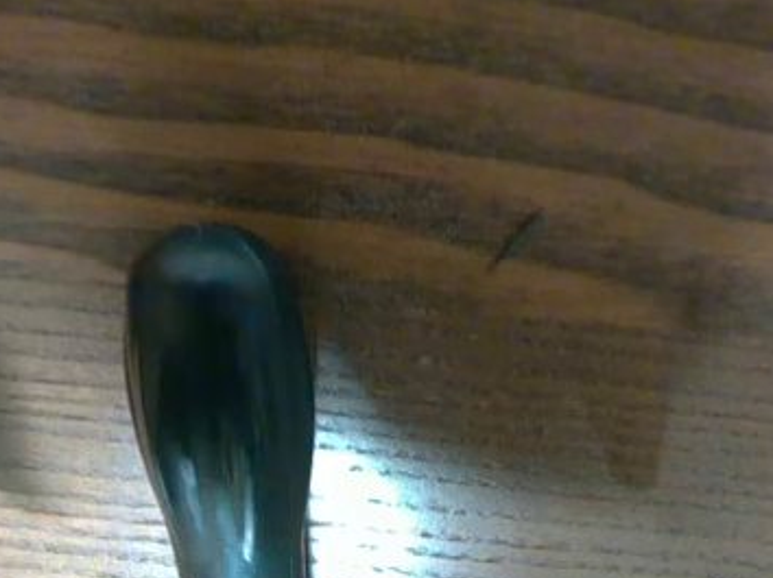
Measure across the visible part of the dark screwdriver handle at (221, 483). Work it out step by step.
True span ≈ 2.1 cm
Edge pixels: (153, 491), (309, 475)
Span in the image = √((309 - 153)² + (491 - 475)²) = 157 px
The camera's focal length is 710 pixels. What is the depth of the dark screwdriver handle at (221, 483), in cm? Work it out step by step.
Distance = focal length × true span / span in the image = 710 × 2.1 / 157 = 9.5 cm
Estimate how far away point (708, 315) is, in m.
0.10
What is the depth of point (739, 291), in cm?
9.9
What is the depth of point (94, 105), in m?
0.09
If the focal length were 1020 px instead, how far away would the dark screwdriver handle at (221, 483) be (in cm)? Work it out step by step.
Distance = focal length × true span / span in the image = 1020 × 2.1 / 157 = 13.6 cm
